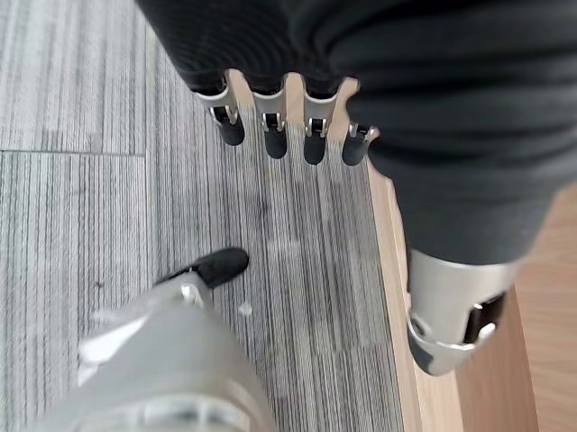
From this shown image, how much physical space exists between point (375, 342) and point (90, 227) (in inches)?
25.13

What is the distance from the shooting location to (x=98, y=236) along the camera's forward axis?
52.3 cm

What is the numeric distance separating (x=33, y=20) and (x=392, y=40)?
0.818m

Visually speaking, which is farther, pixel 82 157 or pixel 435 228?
pixel 82 157

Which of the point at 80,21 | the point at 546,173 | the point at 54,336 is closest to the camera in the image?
the point at 546,173

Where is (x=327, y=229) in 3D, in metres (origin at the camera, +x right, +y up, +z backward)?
(0.077, 0.006, -0.673)

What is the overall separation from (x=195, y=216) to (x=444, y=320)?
564mm

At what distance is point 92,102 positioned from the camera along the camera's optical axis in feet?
1.818

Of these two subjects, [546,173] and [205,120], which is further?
[205,120]

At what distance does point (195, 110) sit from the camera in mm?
615

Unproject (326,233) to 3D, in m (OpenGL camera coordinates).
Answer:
(0.075, -0.002, -0.671)

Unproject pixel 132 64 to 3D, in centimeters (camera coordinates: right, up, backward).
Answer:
(-33.5, 34.8, -58.9)

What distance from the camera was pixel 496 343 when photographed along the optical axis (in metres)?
0.687

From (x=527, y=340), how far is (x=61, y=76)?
1172 mm

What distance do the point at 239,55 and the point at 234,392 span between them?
0.588 feet

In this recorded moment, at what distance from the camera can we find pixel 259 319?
0.591 metres

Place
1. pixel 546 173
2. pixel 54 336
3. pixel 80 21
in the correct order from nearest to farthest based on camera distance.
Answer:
pixel 546 173
pixel 54 336
pixel 80 21

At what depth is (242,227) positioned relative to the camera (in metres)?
0.610

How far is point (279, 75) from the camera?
0.259 feet

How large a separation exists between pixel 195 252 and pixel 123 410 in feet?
1.478

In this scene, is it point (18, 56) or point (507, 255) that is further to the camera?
point (18, 56)

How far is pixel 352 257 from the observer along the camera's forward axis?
68.4cm

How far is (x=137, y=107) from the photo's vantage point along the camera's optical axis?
57.9 cm
